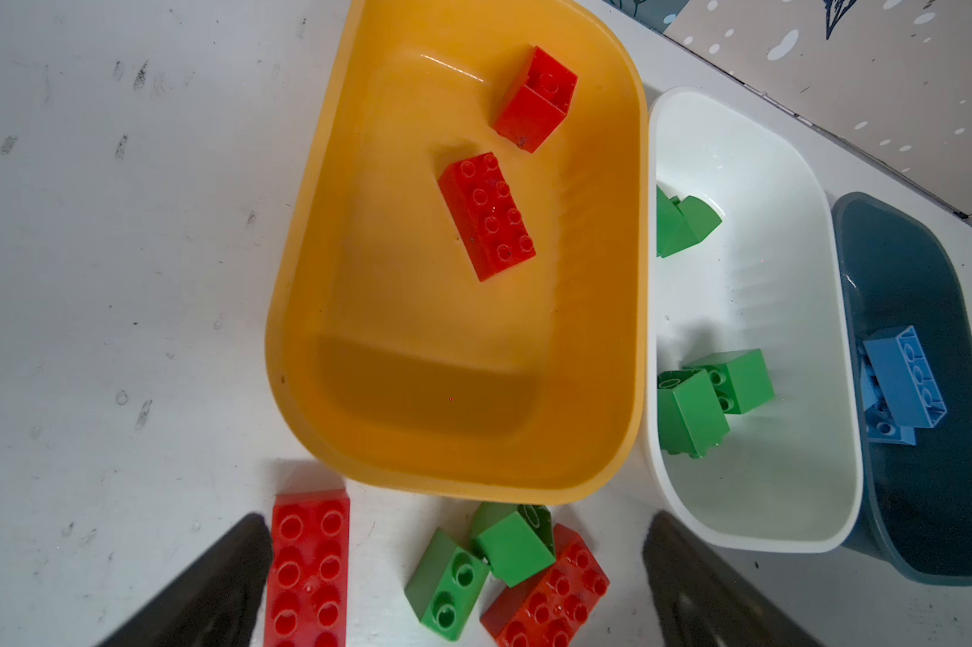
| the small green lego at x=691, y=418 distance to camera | 23.2 centimeters. |
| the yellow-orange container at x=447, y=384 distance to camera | 21.6 centimeters. |
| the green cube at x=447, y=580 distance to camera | 17.2 centimeters. |
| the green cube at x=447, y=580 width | 3.1 centimeters. |
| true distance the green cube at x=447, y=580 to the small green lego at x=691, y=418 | 16.3 centimeters. |
